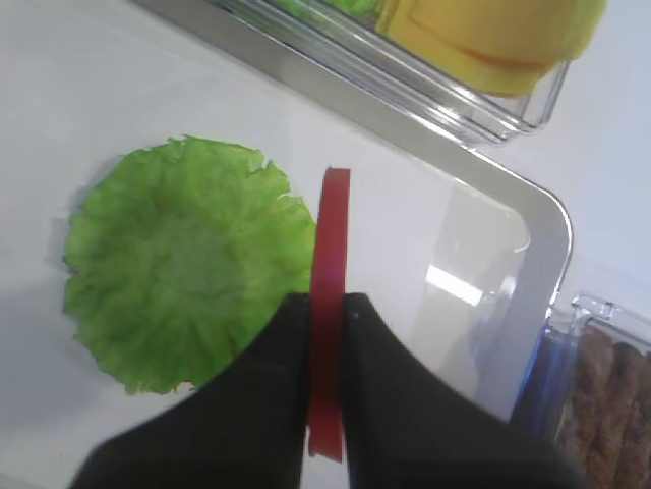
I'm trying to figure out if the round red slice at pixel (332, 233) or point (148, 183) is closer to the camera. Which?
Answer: round red slice at pixel (332, 233)
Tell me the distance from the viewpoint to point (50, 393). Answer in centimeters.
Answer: 23.2
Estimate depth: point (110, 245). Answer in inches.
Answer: 8.8
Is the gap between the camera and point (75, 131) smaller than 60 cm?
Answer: Yes
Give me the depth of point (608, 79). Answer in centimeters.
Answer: 33.4
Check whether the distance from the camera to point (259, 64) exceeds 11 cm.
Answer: Yes
